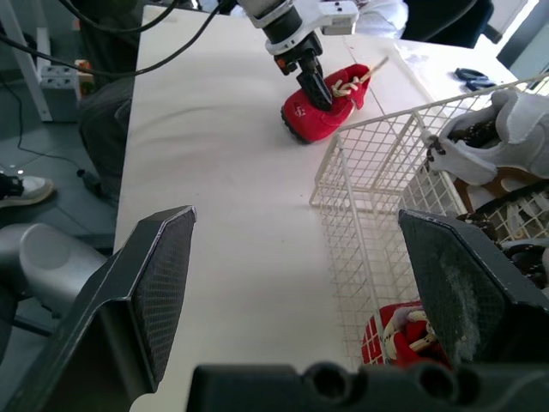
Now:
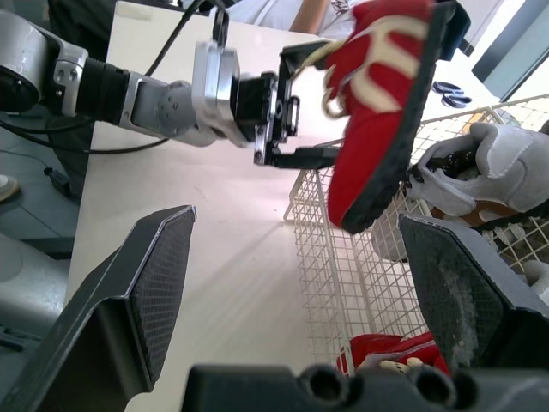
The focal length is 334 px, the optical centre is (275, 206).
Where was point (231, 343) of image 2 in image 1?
[263, 315]
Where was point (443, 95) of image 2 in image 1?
[467, 82]
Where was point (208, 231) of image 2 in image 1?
[238, 213]
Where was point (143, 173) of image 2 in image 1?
[177, 162]
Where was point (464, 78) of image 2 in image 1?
[487, 64]
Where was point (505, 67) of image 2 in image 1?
[532, 52]
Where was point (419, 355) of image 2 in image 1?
hidden
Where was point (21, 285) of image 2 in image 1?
[66, 270]
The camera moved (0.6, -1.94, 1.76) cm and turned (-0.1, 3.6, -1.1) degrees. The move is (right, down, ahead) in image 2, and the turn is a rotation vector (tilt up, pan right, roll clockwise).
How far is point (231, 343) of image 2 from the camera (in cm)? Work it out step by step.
Same point in image 1: (263, 315)
Lens distortion: small
Corrected for the turn = (263, 315) rotated by (0.1, -3.6, 1.1) degrees = (240, 314)
Disparity in y = 314 - 343 = -29 px
Pixels from centre = 314 - 206 = 108 px
Depth = (focal length × move down - pixels from centre × move ahead) / disparity = (334 × (-1.94) - 108 × 1.76) / (-29) = (-647.96 - 190.08) / (-29) = -838.04 / (-29) = 28.9 cm
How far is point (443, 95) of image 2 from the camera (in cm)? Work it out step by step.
Same point in image 1: (467, 82)
Lens distortion: small
Corrected for the turn = (467, 82) rotated by (0.1, -3.6, 1.1) degrees = (442, 89)
Disparity in y = 89 - 95 = -6 px, too small to triangulate
Depth ≈ 65.2 cm
